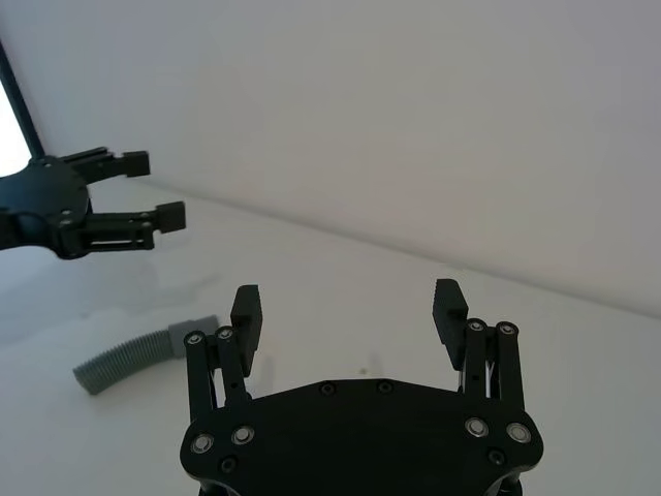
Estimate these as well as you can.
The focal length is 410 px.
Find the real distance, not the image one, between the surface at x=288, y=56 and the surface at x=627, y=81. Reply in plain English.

Best guess: 29.8 cm.

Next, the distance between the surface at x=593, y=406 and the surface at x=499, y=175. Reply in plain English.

approx 20.3 cm

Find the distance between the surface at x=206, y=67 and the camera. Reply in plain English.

The depth is 47.1 cm.

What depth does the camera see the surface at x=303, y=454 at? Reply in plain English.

9.9 cm.

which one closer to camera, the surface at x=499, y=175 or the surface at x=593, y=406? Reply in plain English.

I'd say the surface at x=593, y=406.

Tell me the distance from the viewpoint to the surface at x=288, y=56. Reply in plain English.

Close to 41.8 cm.

